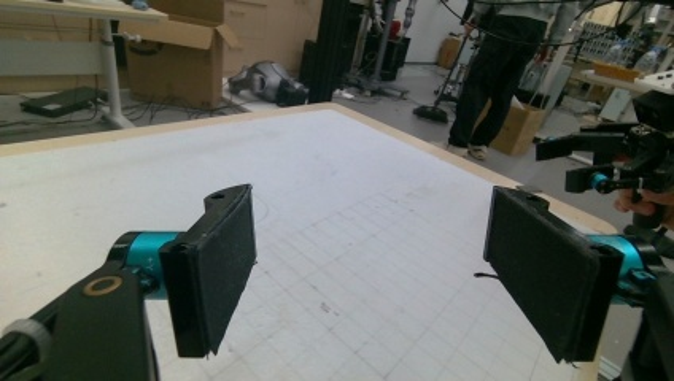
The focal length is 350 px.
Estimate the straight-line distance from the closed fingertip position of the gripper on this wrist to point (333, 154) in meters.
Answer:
0.40

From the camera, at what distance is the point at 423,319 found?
26.7 cm

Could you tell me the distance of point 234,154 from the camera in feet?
1.46

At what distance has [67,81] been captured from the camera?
2.00 meters

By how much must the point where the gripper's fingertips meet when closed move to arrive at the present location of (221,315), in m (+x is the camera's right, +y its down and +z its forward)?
(-0.035, 0.020, -0.038)

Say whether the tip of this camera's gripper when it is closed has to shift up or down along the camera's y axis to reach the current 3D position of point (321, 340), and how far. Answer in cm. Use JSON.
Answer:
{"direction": "down", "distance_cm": 9.5}

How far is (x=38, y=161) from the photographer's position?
1.151ft

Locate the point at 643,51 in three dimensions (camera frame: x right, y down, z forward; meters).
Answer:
(2.326, -1.059, 2.610)

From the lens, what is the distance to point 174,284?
6.6 centimetres

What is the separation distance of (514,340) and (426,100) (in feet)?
12.26

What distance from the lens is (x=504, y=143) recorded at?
2.73 meters

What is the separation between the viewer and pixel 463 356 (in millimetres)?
244

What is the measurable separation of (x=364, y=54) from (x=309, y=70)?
755mm

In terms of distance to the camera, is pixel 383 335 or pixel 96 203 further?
pixel 96 203

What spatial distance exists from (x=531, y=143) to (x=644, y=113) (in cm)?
303.7

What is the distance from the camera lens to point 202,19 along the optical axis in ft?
7.32

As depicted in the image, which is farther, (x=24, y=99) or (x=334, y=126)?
(x=24, y=99)

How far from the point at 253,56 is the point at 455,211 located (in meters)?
2.79

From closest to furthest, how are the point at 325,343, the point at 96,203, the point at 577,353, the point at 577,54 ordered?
the point at 577,353 → the point at 325,343 → the point at 96,203 → the point at 577,54

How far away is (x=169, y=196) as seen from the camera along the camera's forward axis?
1.123 ft

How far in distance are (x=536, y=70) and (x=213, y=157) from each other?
356.4 centimetres

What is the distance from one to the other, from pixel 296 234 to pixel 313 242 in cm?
1.9

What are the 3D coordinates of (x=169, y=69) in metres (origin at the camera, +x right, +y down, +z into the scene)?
(-1.054, -0.763, 2.153)

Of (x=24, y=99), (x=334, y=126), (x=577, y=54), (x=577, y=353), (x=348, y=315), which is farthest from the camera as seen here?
(x=577, y=54)

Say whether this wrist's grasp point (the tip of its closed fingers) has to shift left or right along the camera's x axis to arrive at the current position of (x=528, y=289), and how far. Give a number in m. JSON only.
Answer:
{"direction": "right", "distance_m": 0.036}

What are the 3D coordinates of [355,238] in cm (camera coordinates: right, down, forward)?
(1.8, 4.8, 34.1)

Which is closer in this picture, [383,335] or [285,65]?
[383,335]
